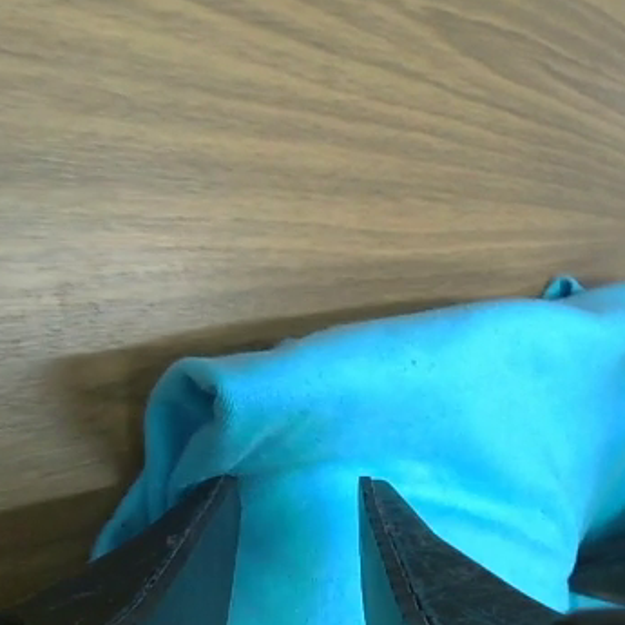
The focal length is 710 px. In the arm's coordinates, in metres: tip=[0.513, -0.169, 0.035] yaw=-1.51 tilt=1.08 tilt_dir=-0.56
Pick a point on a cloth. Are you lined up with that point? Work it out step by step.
Cloth: at (520, 421)
Spot straight below the gripper: (267, 486)
Gap right in the picture: about 0.101 m
Gap up in the picture: about 0.007 m
Picture right, in the arm's axes = (cos(yaw), sin(yaw)) = (cos(-1.51), sin(-1.51)) = (0.061, -0.998)
Picture up, in the arm's axes = (-sin(yaw), cos(yaw)) = (0.998, 0.061)
Move = gap right * picture right + gap up * picture up = 0.101 * (0.061, -0.998) + 0.007 * (0.998, 0.061) = (0.013, -0.100) m
New position = tip + move = (0.513, -0.169) + (0.013, -0.100) = (0.526, -0.269) m
Length of the move = sqrt(0.013^2 + (-0.100)^2) = 0.101 m
Lined up (within 0.02 m)? 0.101 >= 0.02, so no
